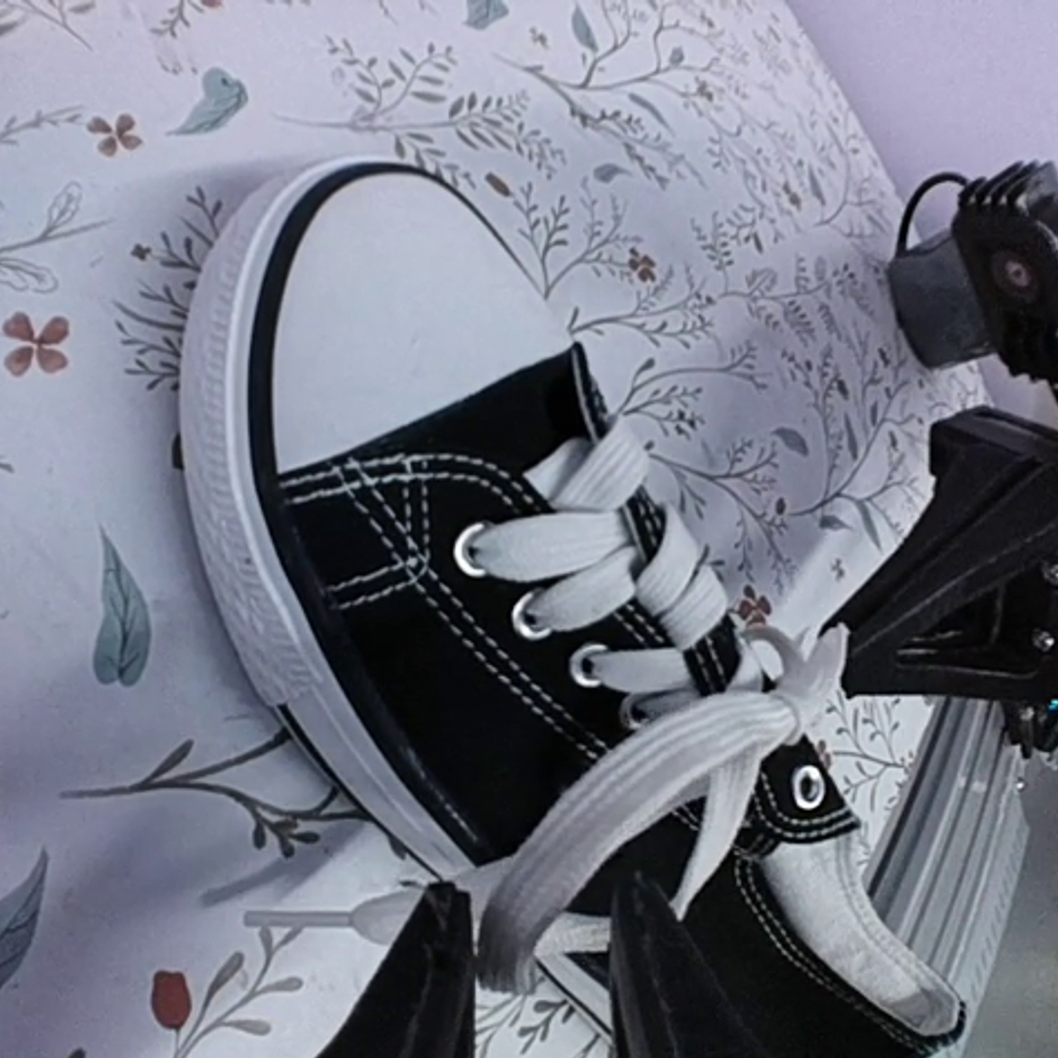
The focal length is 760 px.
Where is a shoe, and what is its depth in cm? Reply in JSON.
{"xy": [465, 603], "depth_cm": 12.8}
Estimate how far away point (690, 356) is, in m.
0.25
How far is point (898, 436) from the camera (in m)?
0.38
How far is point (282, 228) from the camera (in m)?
0.12
